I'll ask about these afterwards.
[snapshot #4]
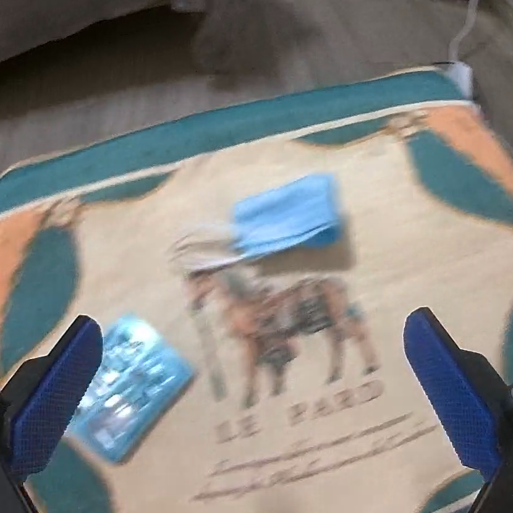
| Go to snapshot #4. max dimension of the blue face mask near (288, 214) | 8.2 cm |
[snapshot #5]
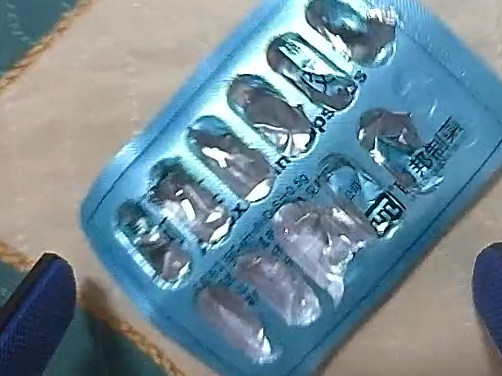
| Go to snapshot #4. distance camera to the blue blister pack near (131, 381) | 23.3 cm |
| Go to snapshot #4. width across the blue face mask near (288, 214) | 4.6 cm |
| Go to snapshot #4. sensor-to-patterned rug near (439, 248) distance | 27.0 cm |
